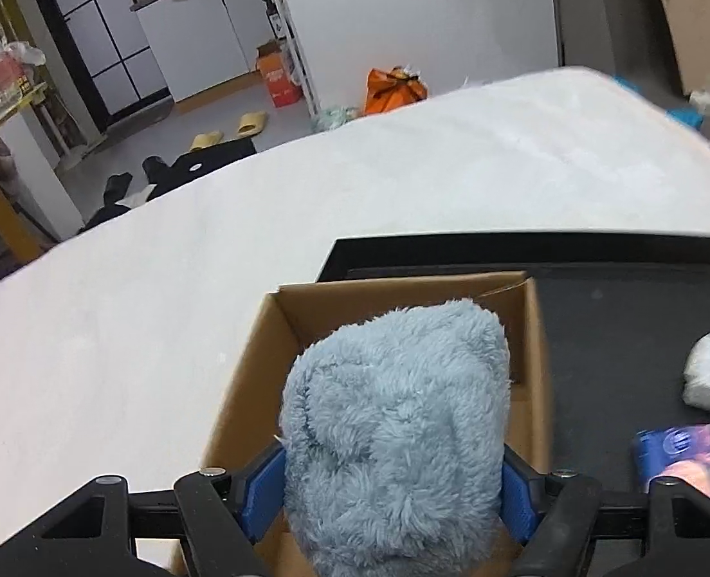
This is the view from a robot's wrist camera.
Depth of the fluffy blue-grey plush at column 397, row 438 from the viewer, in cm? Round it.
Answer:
~10 centimetres
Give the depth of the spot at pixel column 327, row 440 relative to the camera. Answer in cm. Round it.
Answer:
~11 centimetres
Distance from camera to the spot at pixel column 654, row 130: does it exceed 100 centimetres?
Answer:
no
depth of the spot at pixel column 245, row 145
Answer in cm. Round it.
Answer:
~128 centimetres
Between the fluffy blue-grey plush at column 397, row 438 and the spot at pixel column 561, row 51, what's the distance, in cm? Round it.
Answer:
~181 centimetres
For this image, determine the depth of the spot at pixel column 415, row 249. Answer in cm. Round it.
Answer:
~39 centimetres
